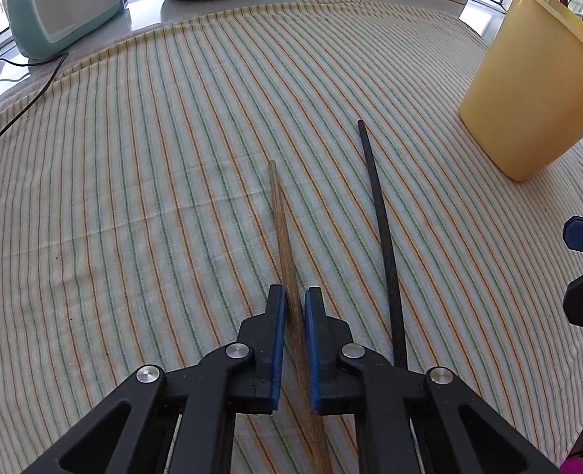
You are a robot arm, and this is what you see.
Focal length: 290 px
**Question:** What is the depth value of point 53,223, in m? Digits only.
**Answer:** 0.126

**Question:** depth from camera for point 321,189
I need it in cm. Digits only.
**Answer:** 15.5

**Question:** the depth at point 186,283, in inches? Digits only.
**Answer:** 5.0

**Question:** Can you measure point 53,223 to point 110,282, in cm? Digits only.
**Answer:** 5.8

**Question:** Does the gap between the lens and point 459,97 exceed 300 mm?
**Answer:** no

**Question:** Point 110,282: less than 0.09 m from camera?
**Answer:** no

